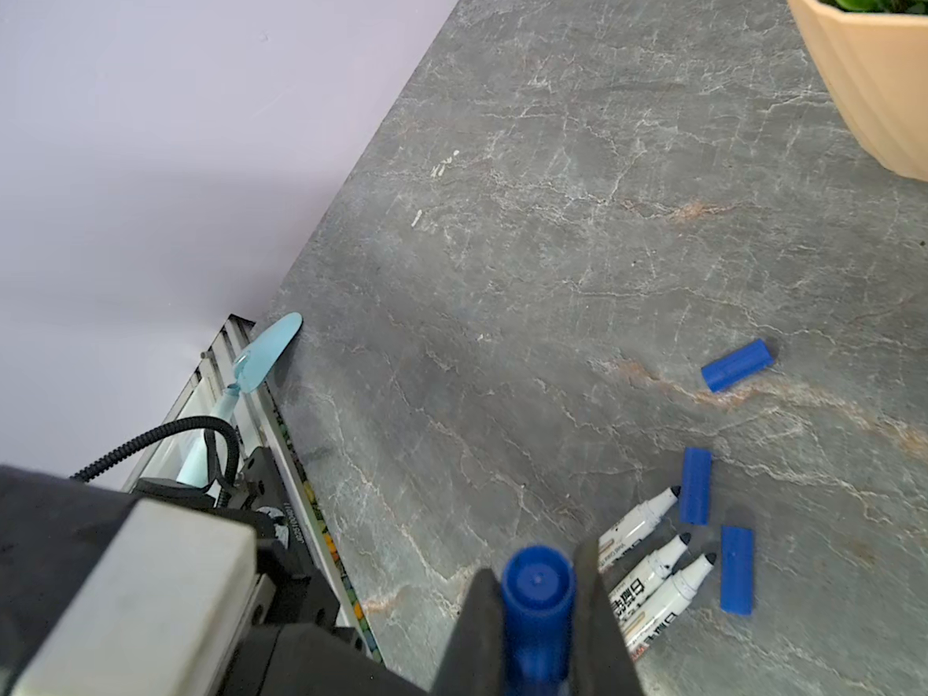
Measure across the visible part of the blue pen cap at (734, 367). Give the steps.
Actual size ~ 3.5 cm
Opposite edges: (705, 382), (769, 350)
Apparent size = sqrt((769 - 705)**2 + (382 - 350)**2) = 72 px
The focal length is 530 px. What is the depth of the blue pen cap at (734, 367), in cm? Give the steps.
Depth = focal length * actual size / apparent size = 530 * 3.5 / 72 = 25.8 cm
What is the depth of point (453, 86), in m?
0.546
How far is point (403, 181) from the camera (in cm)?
54.2
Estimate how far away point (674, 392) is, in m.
0.296
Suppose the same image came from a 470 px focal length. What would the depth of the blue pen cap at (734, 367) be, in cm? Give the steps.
Depth = focal length * actual size / apparent size = 470 * 3.5 / 72 = 22.8 cm
